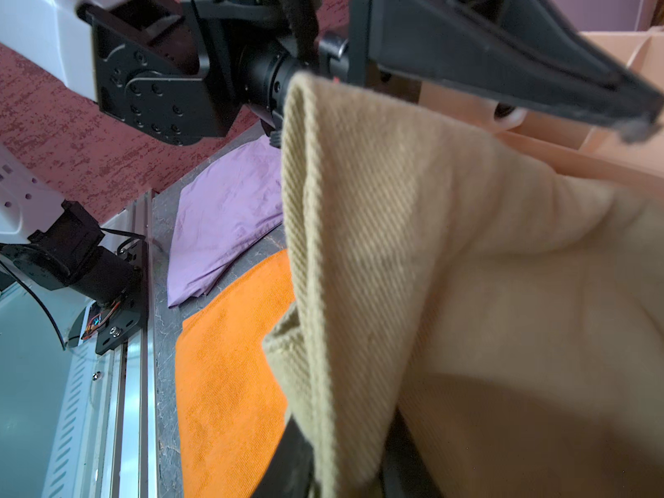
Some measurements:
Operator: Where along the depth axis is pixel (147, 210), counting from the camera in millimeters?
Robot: 611
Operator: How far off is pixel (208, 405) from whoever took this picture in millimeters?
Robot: 250
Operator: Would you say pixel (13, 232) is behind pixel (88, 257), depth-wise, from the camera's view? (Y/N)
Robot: N.
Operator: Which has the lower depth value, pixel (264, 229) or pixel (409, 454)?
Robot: pixel (409, 454)
